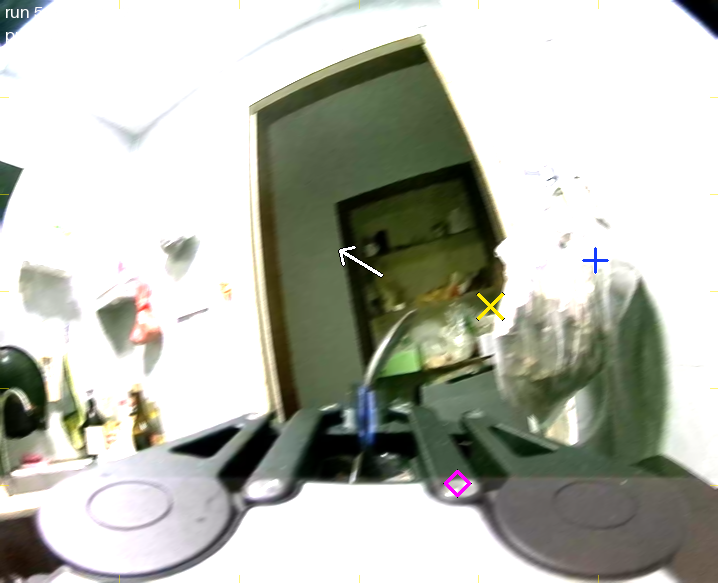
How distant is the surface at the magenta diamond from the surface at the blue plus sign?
39.2 cm
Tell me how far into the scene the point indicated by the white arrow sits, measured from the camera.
209.0 cm
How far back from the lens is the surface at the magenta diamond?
5.6 cm
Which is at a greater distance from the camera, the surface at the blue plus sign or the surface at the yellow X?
the surface at the yellow X
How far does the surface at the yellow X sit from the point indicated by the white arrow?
98.2 cm
